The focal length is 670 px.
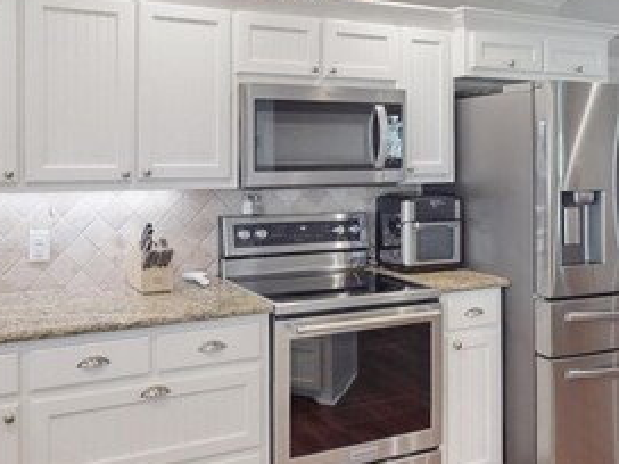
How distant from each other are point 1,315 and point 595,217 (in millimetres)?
2440

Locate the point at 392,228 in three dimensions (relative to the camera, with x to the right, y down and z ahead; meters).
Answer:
(0.40, -0.03, 3.25)

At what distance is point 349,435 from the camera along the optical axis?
2733 mm

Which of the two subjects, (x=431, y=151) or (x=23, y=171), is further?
(x=431, y=151)

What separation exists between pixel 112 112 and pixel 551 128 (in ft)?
6.02

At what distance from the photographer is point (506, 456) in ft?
10.5

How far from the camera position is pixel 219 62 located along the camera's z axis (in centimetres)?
274

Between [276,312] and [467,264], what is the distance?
3.85 feet

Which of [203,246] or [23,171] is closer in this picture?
[23,171]

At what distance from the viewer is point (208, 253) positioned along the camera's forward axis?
3056 millimetres

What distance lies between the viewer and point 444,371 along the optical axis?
295cm

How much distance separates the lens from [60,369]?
87.4 inches

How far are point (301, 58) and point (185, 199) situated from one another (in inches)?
32.1

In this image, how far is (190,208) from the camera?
2.99 meters

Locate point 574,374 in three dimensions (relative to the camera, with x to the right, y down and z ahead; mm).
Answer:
(1139, 597, 2987)

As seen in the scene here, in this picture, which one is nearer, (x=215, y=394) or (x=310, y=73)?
(x=215, y=394)

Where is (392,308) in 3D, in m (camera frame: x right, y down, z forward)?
(0.33, 0.30, 2.75)

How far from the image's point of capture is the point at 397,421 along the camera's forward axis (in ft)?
9.29

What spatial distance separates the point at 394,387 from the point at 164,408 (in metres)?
0.94

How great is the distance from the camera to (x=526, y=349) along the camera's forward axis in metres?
3.02

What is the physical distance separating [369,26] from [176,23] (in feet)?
3.02
